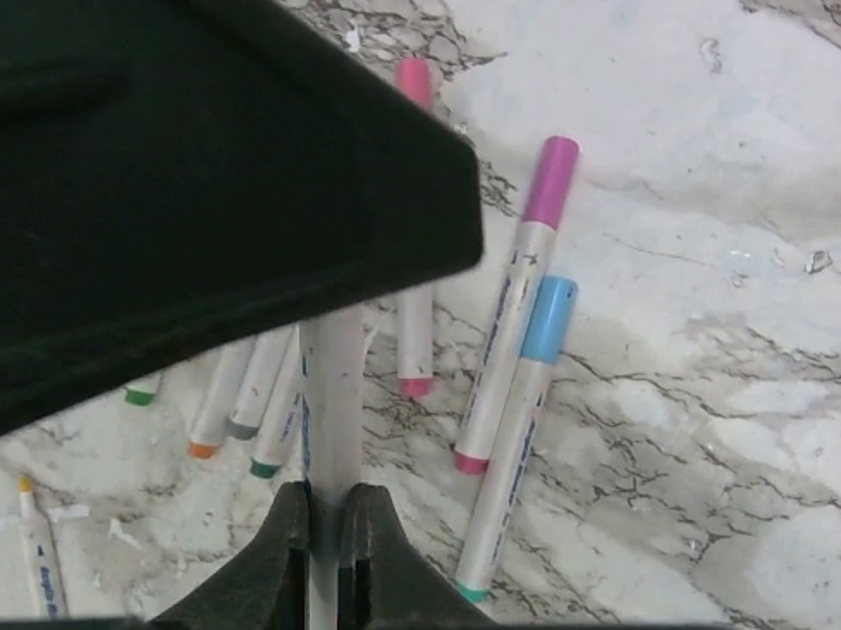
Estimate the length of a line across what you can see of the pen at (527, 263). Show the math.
Physical size ~ 12.1 cm
Opposite edges: (467, 473), (563, 139)
Size in pixels = sqrt((563 - 467)**2 + (473 - 139)**2) = 348 px
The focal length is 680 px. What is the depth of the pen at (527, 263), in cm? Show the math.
Depth = focal length * physical size / size in pixels = 680 * 12.1 / 348 = 23.6 cm
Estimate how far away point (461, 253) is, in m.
0.073
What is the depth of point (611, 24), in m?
0.235
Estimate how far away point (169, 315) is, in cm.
6.3
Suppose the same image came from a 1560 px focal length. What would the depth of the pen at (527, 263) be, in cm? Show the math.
Depth = focal length * physical size / size in pixels = 1560 * 12.1 / 348 = 54.2 cm
